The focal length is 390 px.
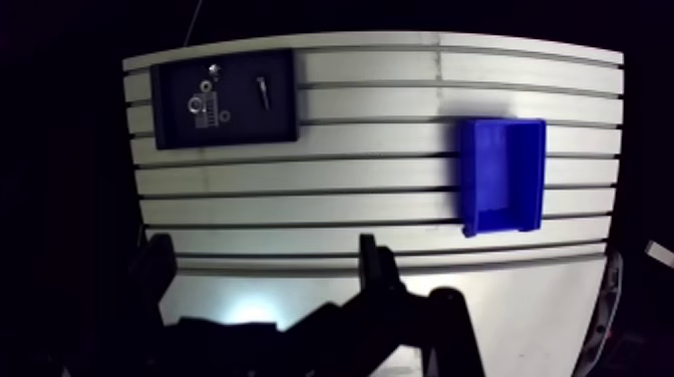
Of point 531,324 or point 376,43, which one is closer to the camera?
point 376,43

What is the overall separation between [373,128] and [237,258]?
289 mm

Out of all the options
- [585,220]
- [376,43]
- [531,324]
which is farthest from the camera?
[531,324]

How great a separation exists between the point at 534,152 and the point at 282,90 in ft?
1.153

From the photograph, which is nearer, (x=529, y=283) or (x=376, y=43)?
(x=376, y=43)

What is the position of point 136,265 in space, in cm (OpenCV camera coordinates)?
(-7.6, 2.6, 13.5)

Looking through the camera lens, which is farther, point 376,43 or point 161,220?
point 161,220

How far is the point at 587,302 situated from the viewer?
571mm

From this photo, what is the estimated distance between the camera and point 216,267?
595mm

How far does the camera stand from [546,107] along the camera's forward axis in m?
0.496

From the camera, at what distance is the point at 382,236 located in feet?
1.853

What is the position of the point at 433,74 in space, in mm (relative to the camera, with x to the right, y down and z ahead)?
(137, -170, 494)

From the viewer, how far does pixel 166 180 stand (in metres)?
0.556

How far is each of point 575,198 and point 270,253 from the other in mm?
497

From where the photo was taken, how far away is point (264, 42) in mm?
494

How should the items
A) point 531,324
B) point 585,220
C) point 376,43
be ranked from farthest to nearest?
1. point 531,324
2. point 585,220
3. point 376,43

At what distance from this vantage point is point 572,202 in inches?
21.07

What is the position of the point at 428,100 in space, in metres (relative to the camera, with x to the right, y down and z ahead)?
(0.131, -0.135, 0.505)

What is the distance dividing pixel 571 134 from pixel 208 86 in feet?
1.790

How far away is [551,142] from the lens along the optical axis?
20.09 inches

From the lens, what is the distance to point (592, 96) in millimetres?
487

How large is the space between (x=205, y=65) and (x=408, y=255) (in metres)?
0.412

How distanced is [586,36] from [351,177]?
3.725 ft
